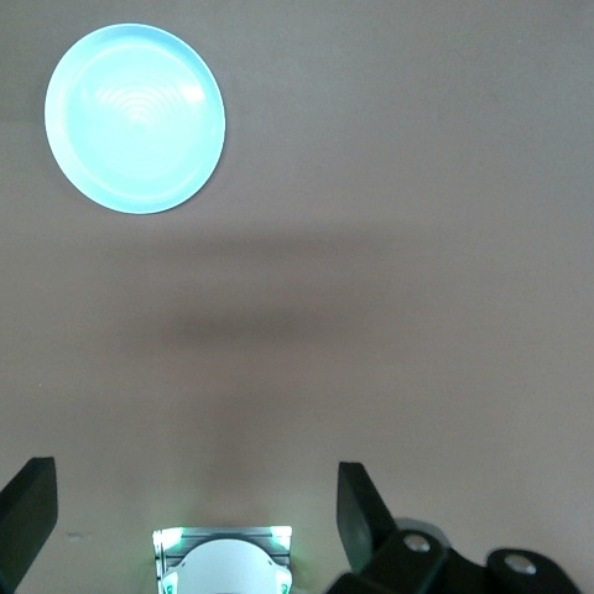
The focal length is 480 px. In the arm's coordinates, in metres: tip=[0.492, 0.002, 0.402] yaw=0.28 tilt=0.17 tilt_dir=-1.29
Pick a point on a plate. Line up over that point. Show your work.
Plate: pixel (135, 110)
Going straight down, the gripper lands at: (219, 251)
Offset right in the picture ≈ -0.085 m
Offset up in the picture ≈ 0.153 m
Picture right, in the arm's axes = (cos(yaw), sin(yaw)) = (cos(0.28), sin(0.28)) = (0.961, 0.276)
Picture up, in the arm's axes = (-sin(yaw), cos(yaw)) = (-0.276, 0.961)
Move = offset right × picture right + offset up × picture up = -0.085 × (0.961, 0.276) + 0.153 × (-0.276, 0.961) = (-0.124, 0.124) m
Target = tip + move = (0.492, 0.002) + (-0.124, 0.124) = (0.368, 0.126) m
Distance to move = √((-0.124)² + 0.124²) = 0.175 m
Already lined up (within 0.02 m)? 0.175 ≥ 0.02, so no
